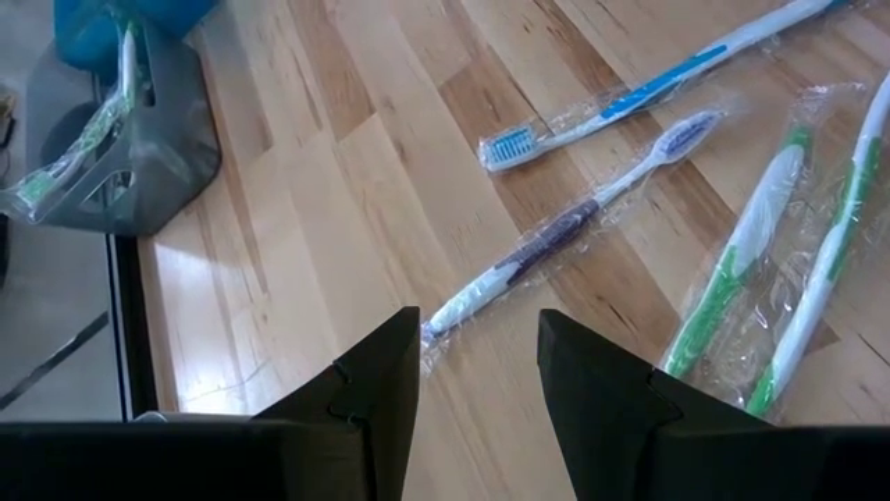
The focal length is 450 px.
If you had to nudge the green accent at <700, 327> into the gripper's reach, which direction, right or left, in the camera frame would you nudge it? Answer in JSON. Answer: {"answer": "left"}
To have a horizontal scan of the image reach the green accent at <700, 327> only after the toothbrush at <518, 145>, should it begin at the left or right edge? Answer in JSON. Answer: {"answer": "left"}
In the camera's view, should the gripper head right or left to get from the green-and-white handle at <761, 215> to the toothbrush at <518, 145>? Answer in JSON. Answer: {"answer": "left"}
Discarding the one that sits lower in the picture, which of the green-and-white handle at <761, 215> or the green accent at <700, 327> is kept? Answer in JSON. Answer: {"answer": "the green-and-white handle"}
